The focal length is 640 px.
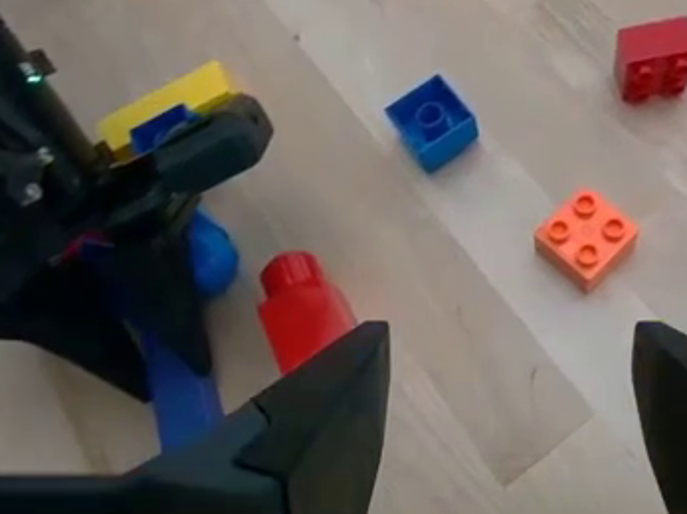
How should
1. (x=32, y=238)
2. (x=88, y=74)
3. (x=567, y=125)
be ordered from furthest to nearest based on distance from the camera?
(x=88, y=74), (x=567, y=125), (x=32, y=238)

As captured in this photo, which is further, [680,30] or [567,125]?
[567,125]

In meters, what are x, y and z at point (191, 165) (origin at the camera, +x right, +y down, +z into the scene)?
(-0.060, -0.037, 0.270)

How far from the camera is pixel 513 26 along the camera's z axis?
32.6 centimetres

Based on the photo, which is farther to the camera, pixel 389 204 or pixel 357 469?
pixel 389 204

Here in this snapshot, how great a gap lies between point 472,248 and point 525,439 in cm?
8.8

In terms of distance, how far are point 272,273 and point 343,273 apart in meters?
0.04

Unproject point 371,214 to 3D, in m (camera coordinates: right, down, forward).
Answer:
(0.014, -0.021, 0.315)

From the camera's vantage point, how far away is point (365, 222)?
0.31m

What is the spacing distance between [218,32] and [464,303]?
22.1 cm

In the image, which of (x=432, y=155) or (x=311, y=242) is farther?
(x=311, y=242)

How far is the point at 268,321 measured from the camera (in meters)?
0.28

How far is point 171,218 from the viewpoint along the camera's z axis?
11.20 inches

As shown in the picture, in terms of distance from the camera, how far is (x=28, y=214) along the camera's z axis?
0.23 meters

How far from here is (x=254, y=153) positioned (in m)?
0.27

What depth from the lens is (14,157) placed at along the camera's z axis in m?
0.24

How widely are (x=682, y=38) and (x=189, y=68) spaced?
10.47 inches

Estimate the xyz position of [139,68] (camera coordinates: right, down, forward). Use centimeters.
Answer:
(-11.7, -11.1, 39.5)

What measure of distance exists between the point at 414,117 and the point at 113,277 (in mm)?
152

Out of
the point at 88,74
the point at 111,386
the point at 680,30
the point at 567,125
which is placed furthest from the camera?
the point at 88,74

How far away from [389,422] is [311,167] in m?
0.14

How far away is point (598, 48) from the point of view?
0.31 meters

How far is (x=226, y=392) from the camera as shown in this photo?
307 mm
